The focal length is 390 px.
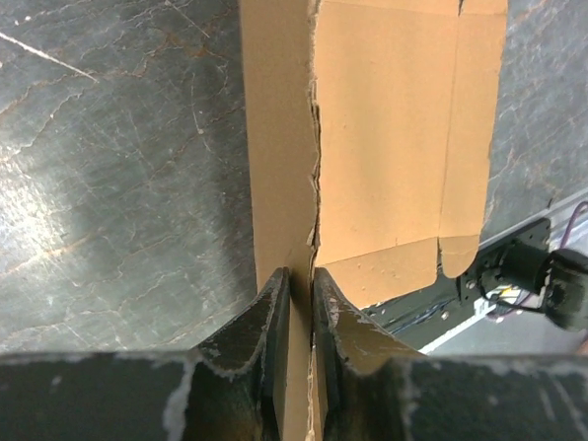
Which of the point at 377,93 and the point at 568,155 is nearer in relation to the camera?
the point at 377,93

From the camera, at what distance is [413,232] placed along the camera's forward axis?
461mm

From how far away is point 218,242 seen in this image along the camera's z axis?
0.349 metres

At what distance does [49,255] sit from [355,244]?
0.284m

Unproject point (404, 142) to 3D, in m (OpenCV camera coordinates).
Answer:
(0.120, -0.085, 0.417)

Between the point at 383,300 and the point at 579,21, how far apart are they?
455mm

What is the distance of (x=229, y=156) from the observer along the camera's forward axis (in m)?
0.333

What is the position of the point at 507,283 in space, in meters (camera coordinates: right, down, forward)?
(0.313, 0.092, 0.552)

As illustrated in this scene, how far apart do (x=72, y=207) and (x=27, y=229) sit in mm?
33

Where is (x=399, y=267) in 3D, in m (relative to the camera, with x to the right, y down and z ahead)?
(0.128, 0.058, 0.465)

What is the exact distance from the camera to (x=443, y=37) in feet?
1.326

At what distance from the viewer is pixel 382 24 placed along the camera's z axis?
36.6 cm

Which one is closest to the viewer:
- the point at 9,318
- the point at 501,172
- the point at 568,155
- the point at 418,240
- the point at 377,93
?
the point at 9,318

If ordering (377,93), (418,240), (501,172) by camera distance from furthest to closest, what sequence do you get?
(501,172), (418,240), (377,93)

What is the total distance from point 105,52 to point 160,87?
0.137 feet

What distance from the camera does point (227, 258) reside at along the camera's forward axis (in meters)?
0.357

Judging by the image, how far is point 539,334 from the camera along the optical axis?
681 mm

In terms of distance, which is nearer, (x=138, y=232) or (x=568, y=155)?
(x=138, y=232)

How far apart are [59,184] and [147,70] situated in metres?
0.105

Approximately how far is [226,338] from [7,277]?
10.96 inches

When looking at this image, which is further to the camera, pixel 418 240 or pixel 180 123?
pixel 418 240

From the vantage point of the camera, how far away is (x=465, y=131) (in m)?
0.456

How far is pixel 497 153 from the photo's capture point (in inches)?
19.50
